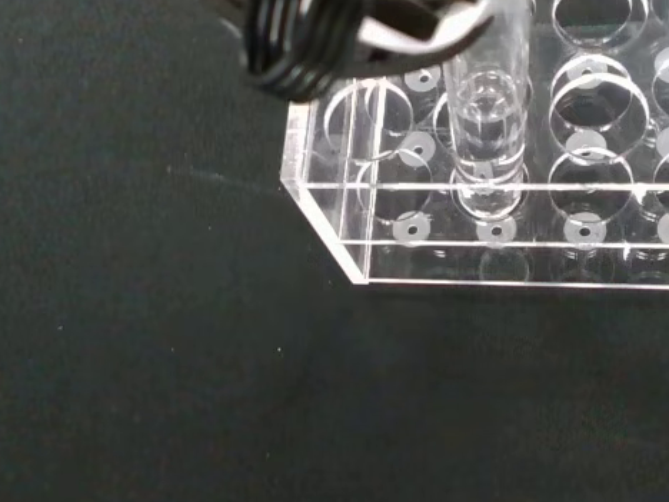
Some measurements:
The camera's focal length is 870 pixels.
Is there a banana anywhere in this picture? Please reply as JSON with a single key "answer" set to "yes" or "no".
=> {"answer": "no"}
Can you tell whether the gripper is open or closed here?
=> Not clear from this view
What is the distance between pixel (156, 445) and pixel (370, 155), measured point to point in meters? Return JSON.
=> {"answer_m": 0.103}
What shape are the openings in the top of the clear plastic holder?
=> The openings are round.
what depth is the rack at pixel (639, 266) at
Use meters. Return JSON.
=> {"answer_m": 0.238}
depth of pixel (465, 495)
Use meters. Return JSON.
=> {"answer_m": 0.230}
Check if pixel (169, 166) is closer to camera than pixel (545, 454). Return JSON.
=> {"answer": false}
